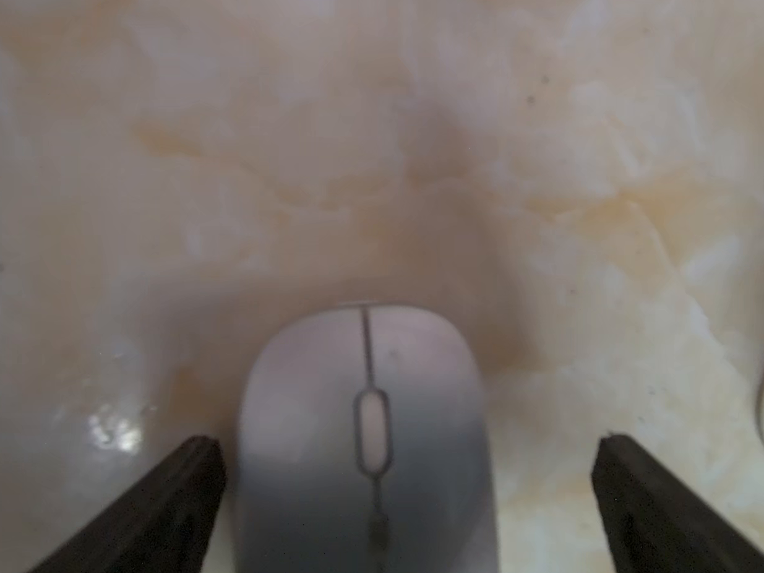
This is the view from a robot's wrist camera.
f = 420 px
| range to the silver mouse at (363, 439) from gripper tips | 1.5 centimeters |
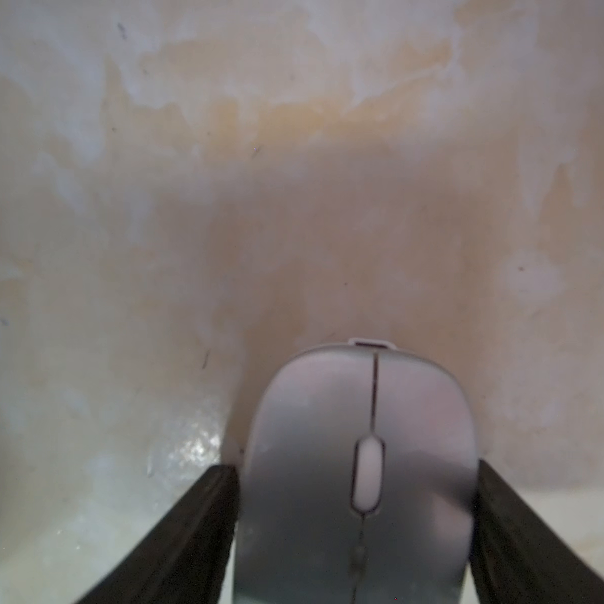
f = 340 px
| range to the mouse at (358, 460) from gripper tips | 2.3 centimeters |
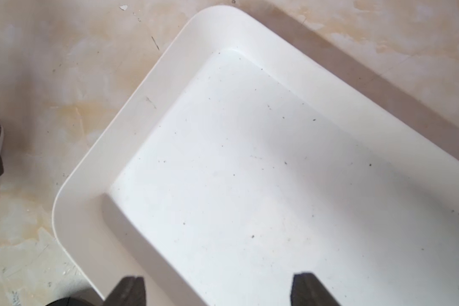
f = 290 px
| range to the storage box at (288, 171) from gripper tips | 12.4 centimeters |
